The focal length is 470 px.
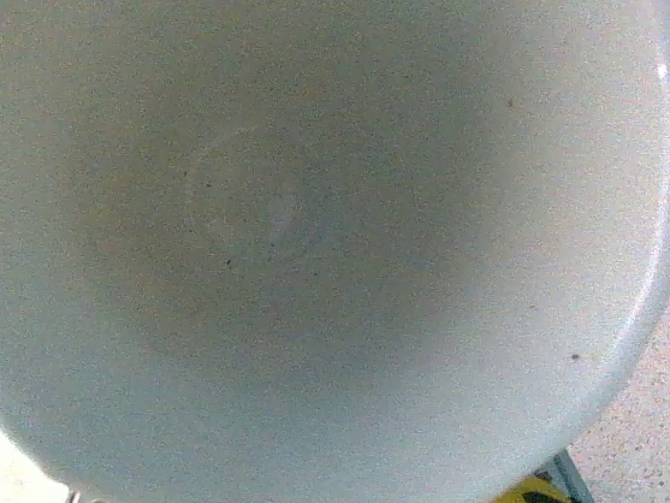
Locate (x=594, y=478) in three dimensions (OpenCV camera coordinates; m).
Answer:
(0.231, 0.202, 0.416)

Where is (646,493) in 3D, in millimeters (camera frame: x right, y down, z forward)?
(240, 187, 361)

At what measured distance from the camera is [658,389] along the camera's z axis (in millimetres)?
404

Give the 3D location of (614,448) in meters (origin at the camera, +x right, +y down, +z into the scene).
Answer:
(0.246, 0.174, 0.414)

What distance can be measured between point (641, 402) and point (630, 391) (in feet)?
0.061

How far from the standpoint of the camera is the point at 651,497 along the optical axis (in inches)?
14.05

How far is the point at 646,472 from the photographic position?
371mm

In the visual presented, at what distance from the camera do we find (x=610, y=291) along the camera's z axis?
0.065 m

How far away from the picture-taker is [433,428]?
67 millimetres

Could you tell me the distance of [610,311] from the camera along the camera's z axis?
64 mm

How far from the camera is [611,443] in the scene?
1.378 feet

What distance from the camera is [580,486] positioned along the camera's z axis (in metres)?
0.425

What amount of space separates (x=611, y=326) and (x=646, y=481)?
0.405 meters

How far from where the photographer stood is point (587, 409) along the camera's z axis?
0.061m
